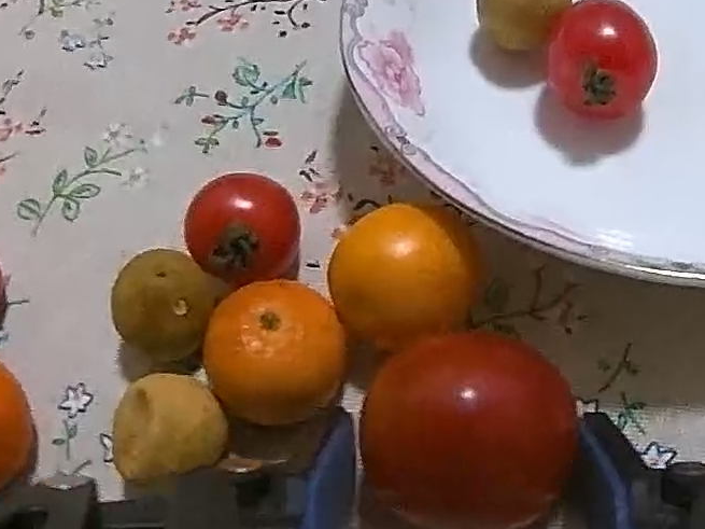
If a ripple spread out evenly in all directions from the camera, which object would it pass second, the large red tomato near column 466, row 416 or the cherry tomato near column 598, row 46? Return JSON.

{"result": "the cherry tomato"}

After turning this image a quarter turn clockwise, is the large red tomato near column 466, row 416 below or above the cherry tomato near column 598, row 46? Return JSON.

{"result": "above"}

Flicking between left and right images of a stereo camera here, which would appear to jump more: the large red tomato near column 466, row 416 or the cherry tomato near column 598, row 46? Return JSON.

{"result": "the large red tomato"}

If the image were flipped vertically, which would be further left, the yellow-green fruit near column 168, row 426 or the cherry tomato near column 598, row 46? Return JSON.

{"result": "the yellow-green fruit"}

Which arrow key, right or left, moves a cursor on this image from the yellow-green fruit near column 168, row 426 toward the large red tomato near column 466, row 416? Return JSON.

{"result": "right"}

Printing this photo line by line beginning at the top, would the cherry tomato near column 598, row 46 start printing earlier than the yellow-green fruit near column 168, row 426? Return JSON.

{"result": "yes"}

